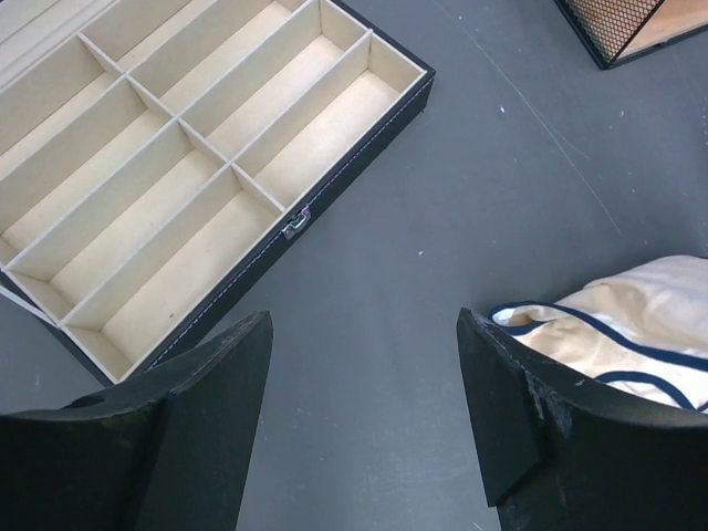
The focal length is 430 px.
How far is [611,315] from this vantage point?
324mm

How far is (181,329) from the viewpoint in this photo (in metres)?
0.290

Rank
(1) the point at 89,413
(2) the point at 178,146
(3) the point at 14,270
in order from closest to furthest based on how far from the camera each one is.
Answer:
(1) the point at 89,413 → (3) the point at 14,270 → (2) the point at 178,146

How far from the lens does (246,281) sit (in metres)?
0.324

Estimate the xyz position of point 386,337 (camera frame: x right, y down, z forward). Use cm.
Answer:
(2.1, 5.6, 34.1)

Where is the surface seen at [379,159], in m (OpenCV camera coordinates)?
(0.018, -0.093, 0.379)

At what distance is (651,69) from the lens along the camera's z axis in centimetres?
41.2

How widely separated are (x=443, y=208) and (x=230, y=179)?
176mm

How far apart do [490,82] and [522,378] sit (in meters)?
0.382

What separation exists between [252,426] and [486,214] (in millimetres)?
294

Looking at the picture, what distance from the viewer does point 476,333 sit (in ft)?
0.409

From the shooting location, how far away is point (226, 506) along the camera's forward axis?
4.10 inches

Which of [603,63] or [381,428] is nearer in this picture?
[381,428]

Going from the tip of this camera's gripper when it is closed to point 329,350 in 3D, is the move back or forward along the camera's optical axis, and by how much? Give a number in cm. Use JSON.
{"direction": "forward", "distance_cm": 18.8}

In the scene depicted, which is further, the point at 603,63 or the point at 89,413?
the point at 603,63

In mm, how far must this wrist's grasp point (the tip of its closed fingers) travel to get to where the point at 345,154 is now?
206

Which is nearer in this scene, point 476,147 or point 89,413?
point 89,413

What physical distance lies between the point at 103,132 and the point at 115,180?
63 mm

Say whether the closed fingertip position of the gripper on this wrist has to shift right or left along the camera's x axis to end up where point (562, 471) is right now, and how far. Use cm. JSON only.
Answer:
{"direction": "right", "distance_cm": 3.2}

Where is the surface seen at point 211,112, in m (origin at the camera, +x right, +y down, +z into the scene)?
(-0.123, -0.128, 0.356)

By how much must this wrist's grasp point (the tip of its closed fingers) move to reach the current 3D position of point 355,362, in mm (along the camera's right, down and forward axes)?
(-4, 55, 187)

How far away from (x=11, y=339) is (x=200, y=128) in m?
0.221

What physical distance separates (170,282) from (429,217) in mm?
217

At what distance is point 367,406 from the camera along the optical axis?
328mm

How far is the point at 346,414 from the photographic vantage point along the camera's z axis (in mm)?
326

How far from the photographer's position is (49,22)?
0.339 m

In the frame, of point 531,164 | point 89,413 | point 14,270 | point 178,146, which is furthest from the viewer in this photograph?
point 531,164
